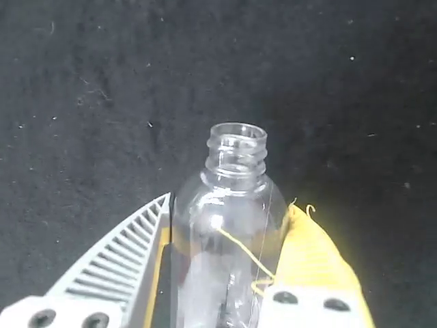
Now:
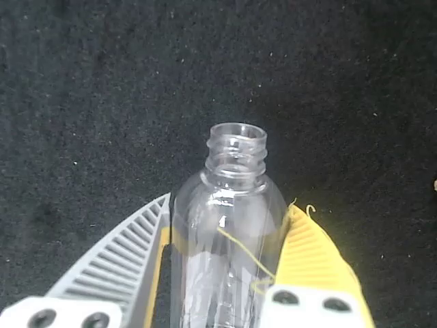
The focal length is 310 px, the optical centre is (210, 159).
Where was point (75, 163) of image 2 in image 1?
[351, 58]
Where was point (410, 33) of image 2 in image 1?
out of view
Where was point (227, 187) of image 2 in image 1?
moved
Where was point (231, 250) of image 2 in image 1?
moved
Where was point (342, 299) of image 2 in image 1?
on the gripper
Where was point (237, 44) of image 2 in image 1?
out of view
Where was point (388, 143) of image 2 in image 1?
out of view
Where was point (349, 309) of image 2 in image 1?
on the gripper
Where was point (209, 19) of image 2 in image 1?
out of view
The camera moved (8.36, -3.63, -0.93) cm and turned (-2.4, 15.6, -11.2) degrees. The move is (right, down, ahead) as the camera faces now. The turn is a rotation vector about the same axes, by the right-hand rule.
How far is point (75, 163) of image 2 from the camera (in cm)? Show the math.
Match in image 1: (351, 58)
Lens distortion: small
Without the rotation = (351, 58) rotated by (2.4, -15.6, 11.2) degrees = (276, 72)
Shift in x = 276 - 75 = 201 px
Pixels from centre = 276 - 210 = 66 px
Depth = (focal length * move right - pixels from centre * move ahead) / shift = (310 * 8.36 - 66 * (-0.93)) / 201 = (2591.6 - (-61.38)) / 201 = 2652.98 / 201 = 13.2 cm
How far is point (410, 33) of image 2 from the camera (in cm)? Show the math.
Match in image 1: out of view, so can't triangulate
Estimated depth: about 11.8 cm
